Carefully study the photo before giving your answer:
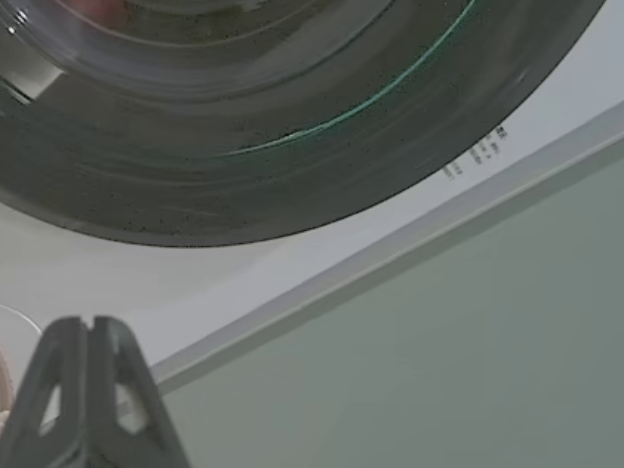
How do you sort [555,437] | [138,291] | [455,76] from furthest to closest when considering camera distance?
[555,437]
[138,291]
[455,76]

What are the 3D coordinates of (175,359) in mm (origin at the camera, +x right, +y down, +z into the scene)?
(-125, 117, 670)

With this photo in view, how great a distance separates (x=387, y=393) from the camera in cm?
69.2

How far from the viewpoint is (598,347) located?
0.674 m

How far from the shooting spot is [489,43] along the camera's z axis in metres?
0.470

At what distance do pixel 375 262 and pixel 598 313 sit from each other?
0.178 metres

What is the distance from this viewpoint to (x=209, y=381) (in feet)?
2.188

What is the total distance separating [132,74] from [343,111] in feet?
0.467

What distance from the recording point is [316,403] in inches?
27.35

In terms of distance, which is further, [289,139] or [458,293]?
[458,293]

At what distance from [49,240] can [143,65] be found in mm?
163

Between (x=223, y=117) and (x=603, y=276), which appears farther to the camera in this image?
(x=603, y=276)

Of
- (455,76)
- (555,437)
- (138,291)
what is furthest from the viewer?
(555,437)

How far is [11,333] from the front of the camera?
61.0 centimetres

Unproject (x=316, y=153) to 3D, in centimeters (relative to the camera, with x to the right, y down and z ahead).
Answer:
(0.1, -5.3, 49.7)

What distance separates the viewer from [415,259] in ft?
1.985

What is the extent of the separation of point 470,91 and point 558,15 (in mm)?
60

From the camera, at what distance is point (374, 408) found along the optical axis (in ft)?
2.311

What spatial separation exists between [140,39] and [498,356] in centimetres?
39.9

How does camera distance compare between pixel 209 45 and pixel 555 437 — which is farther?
pixel 555 437

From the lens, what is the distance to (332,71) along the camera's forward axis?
484 mm

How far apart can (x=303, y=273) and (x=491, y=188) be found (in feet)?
0.476

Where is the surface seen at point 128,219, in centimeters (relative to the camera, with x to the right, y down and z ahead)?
(-12.7, -1.0, 50.1)
